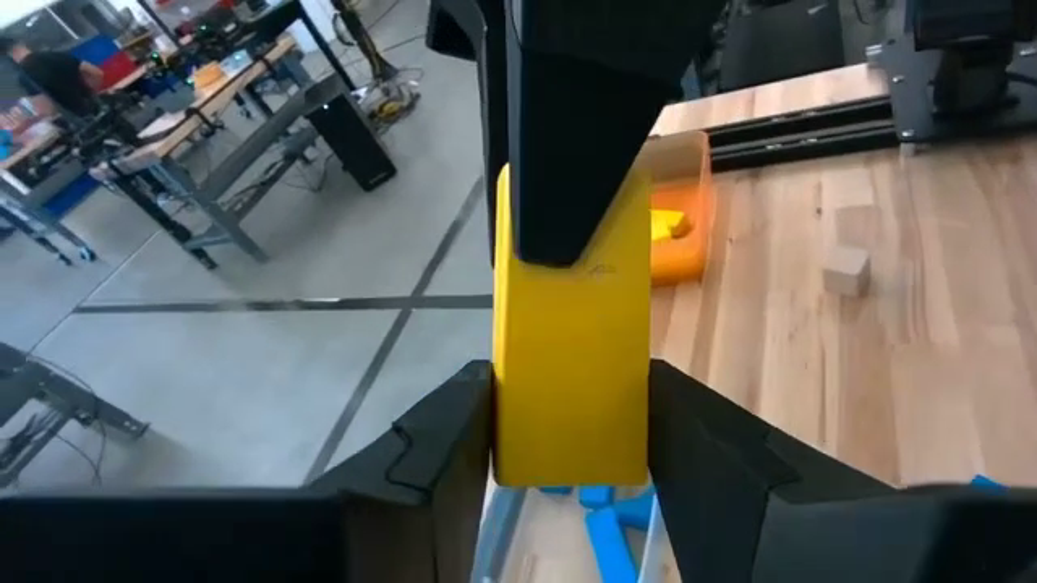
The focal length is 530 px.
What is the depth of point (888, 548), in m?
0.044
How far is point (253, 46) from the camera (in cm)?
357.6
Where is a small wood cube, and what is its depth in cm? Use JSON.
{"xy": [848, 261], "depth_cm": 44.6}
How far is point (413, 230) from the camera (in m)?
2.924
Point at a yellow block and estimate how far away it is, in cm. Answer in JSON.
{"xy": [571, 313], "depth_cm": 9.4}
